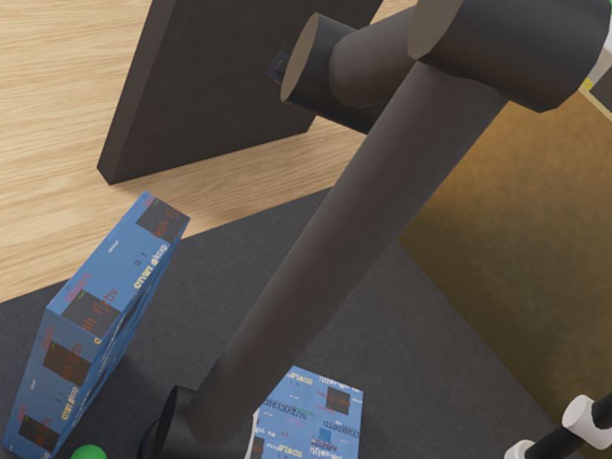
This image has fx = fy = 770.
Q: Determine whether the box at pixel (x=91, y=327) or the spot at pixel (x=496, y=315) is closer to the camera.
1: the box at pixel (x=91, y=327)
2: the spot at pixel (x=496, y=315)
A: 1: the box at pixel (x=91, y=327)
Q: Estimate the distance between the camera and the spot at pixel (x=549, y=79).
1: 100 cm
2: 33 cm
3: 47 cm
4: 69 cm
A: 3: 47 cm
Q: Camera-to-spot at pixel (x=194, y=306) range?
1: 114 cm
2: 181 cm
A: 1: 114 cm
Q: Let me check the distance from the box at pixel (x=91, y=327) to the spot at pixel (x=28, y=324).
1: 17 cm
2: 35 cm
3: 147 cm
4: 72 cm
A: 2: 35 cm
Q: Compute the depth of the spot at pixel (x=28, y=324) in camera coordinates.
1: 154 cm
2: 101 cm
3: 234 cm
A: 2: 101 cm
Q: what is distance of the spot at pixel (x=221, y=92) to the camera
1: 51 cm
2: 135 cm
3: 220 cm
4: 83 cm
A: 3: 220 cm
